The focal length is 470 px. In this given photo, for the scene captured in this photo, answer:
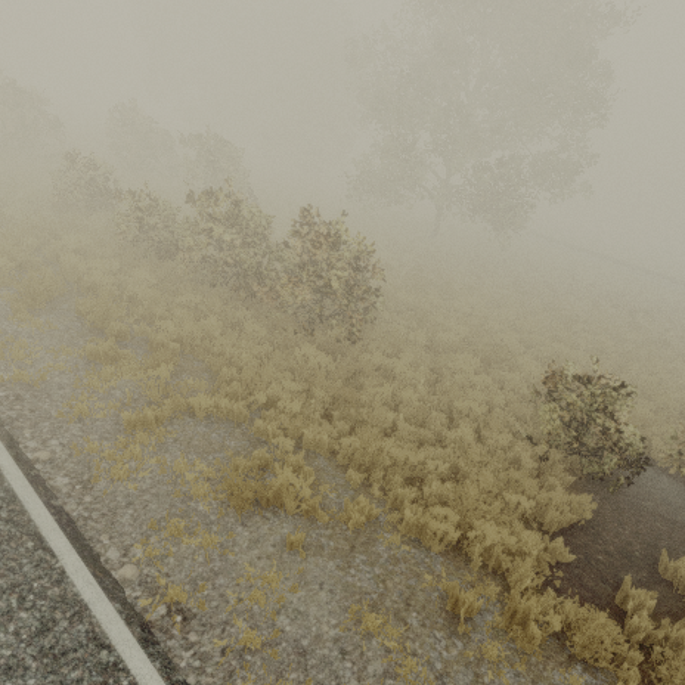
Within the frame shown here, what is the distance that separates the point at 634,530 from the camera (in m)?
7.60

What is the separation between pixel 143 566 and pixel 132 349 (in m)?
5.35

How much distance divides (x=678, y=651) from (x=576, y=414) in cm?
385

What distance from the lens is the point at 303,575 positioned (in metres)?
5.41

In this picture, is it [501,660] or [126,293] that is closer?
[501,660]

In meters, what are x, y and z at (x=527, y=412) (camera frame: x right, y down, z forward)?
(4.20, 1.59, 10.29)

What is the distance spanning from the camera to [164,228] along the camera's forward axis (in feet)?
46.9

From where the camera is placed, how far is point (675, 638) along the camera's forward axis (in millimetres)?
5369

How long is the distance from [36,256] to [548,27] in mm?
24111

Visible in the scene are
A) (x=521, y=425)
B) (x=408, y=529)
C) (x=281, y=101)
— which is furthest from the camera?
(x=281, y=101)

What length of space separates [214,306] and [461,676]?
29.9ft

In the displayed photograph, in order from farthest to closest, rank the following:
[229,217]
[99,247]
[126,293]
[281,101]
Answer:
[281,101], [99,247], [229,217], [126,293]

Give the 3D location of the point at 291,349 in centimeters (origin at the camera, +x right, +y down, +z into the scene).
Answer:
(-112, 18, 1086)

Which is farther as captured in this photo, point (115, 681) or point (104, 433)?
point (104, 433)

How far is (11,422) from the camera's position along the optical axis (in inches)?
271

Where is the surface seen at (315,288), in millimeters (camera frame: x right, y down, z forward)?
(-620, -1268, 11594)

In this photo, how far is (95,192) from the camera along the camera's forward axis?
1794cm

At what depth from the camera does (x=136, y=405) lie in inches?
311

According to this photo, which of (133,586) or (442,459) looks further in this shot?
(442,459)

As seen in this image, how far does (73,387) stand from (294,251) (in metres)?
5.40
